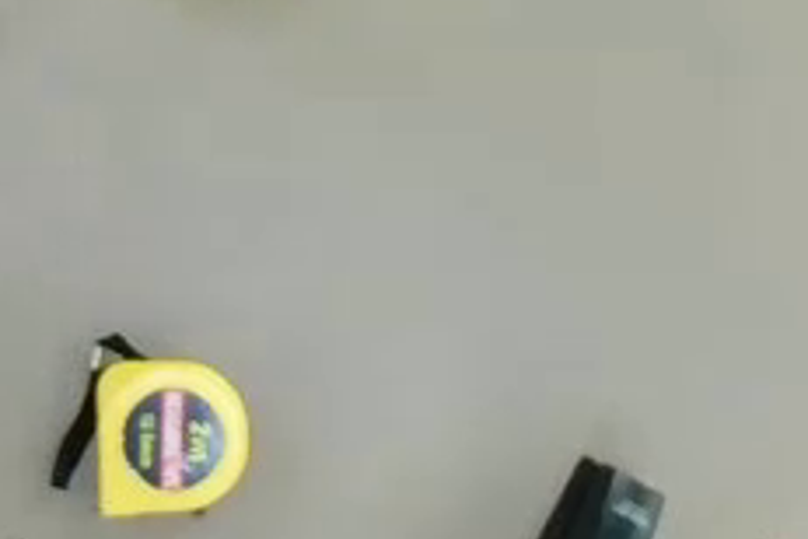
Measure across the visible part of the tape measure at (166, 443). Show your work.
True span ≈ 6.8 cm
Opposite edges: (78, 412), (243, 471)
Span in pixels = √((243 - 78)² + (471 - 412)²) = 175 px
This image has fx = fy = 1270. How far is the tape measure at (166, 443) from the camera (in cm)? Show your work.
Distance from the camera = focal length × true span / span in pixels = 1270 × 6.8 / 175 = 49.3 cm
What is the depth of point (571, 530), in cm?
49.8
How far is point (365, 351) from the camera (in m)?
0.514
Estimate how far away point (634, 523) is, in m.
0.493
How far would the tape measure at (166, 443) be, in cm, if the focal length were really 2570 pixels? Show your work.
Distance from the camera = focal length × true span / span in pixels = 2570 × 6.8 / 175 = 99.9 cm
